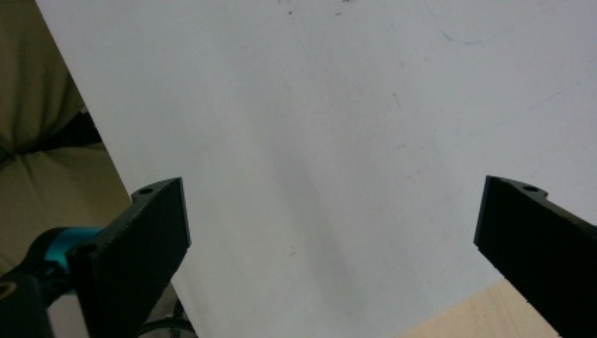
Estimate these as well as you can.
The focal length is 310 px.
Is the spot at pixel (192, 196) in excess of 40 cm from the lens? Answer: Nope.
